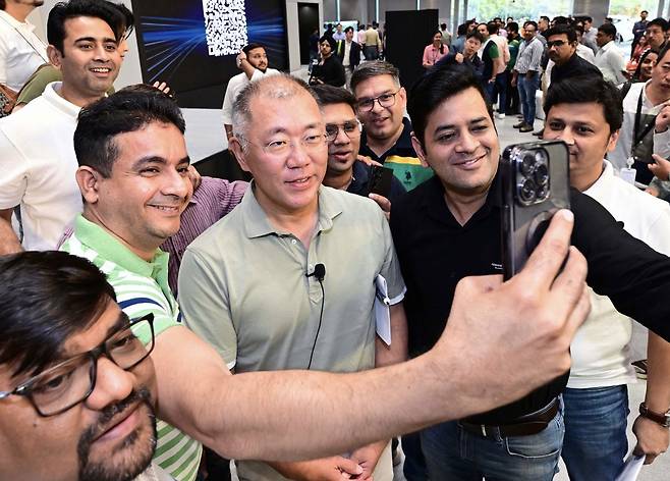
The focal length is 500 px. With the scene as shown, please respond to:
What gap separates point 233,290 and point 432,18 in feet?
35.1

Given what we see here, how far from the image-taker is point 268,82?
4.52 ft

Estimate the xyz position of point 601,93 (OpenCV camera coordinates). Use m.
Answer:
(0.87, -0.48, 1.62)

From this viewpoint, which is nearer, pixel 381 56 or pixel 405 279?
pixel 405 279

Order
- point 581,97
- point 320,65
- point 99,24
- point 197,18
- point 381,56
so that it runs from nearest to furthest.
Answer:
point 581,97 → point 99,24 → point 320,65 → point 197,18 → point 381,56

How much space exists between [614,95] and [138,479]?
174 cm

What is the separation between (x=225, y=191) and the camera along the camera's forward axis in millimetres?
2109

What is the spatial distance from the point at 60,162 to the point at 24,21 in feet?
5.47

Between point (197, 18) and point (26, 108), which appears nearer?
point (26, 108)

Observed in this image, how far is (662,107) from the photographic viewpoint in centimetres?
259

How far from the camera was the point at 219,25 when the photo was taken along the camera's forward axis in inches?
420

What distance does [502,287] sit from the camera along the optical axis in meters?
0.52

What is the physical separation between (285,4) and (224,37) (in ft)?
10.6

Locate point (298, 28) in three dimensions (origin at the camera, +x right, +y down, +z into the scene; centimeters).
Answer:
(-109, -639, 1492)

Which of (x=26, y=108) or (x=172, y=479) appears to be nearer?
(x=172, y=479)

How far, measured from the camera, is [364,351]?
1430mm

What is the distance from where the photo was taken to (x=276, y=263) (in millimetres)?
1291

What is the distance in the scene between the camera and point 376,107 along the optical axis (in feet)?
8.05

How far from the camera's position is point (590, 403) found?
4.68 ft

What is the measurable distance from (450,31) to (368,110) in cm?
2294

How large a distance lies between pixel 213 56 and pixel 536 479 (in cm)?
1076

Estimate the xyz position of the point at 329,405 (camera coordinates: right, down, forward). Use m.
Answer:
(-0.01, 0.20, 0.61)

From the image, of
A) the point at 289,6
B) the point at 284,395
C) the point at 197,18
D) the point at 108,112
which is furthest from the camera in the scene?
the point at 289,6
